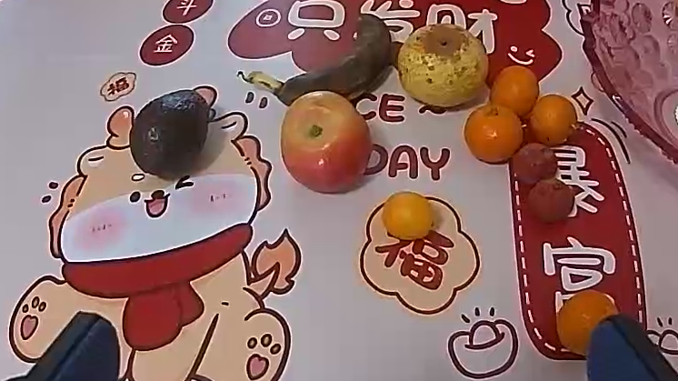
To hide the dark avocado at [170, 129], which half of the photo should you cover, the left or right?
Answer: left
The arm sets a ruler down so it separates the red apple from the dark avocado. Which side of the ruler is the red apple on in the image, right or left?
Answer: right
